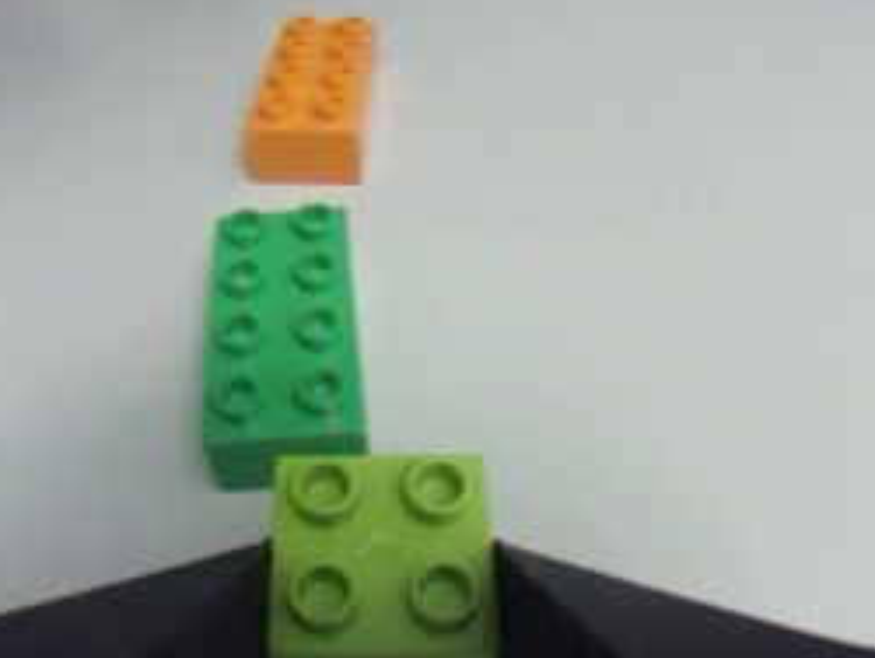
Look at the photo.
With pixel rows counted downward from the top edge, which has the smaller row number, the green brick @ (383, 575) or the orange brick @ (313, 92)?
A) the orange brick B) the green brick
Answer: A) the orange brick
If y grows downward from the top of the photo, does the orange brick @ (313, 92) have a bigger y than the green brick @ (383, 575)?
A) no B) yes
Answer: A) no
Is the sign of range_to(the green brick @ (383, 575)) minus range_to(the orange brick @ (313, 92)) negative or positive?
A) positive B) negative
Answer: B) negative
